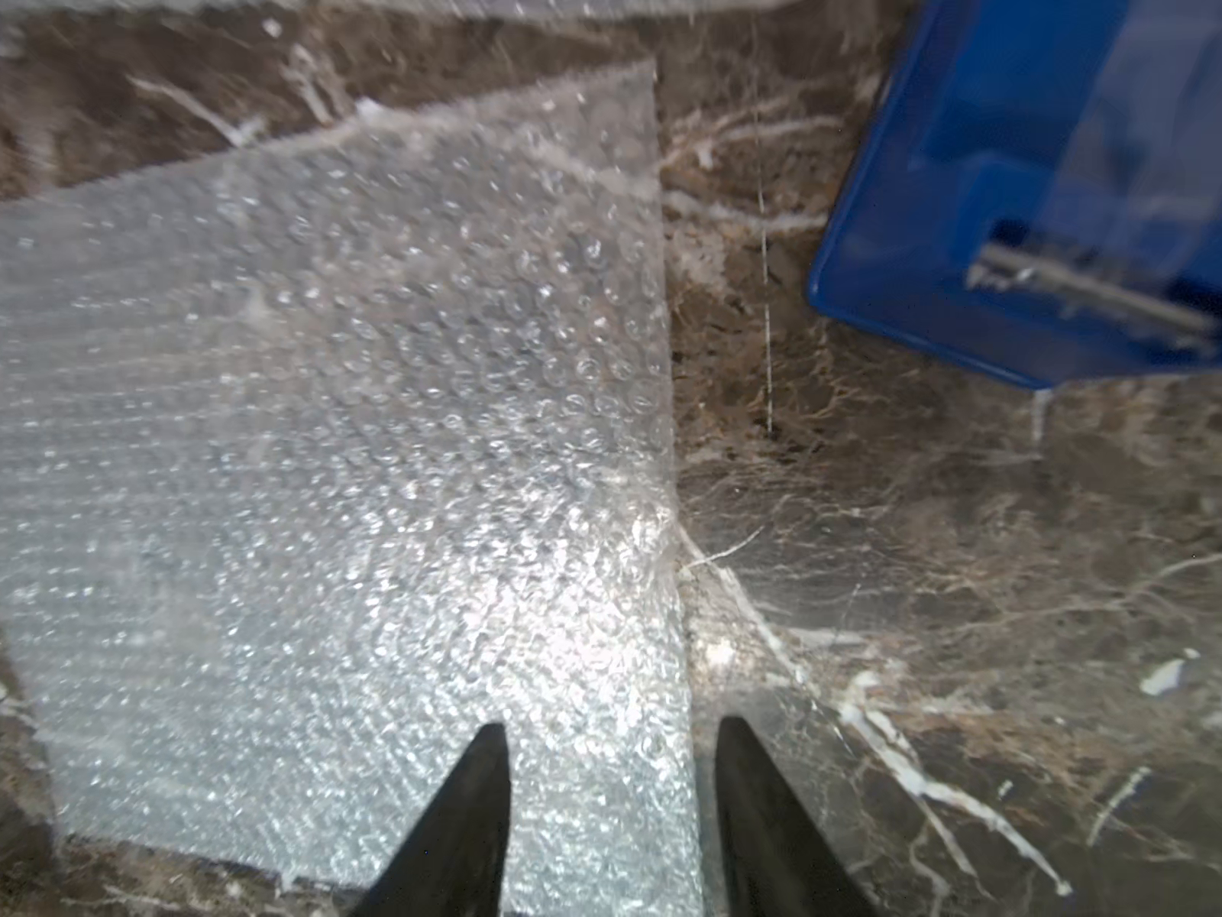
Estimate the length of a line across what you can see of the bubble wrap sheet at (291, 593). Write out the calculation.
Physical size ≈ 26.4 cm
Endpoints: (266, 147), (308, 875)
Size in the image = √((308 − 266)² + (875 − 147)²) = 729 px
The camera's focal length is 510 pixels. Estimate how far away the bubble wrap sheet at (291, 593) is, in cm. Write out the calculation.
Depth = focal length × physical size ÷ size in the image = 510 × 26.4 ÷ 729 = 18.5 cm
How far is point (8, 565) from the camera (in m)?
0.22
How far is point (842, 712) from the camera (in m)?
0.15
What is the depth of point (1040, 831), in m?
0.15
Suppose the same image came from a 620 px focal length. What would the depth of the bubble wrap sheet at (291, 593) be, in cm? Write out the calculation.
Depth = focal length × physical size ÷ size in the image = 620 × 26.4 ÷ 729 = 22.5 cm
